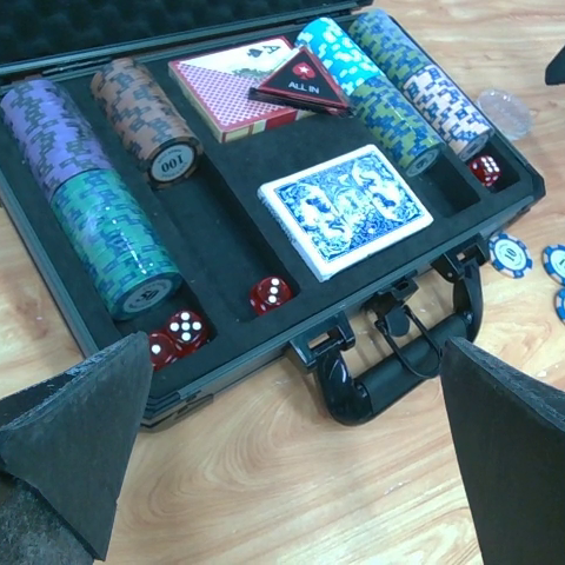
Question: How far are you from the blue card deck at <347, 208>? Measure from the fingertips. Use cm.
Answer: 17 cm

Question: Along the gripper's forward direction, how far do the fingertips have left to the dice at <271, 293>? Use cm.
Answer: 9 cm

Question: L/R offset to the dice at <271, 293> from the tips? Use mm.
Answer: left 14 mm

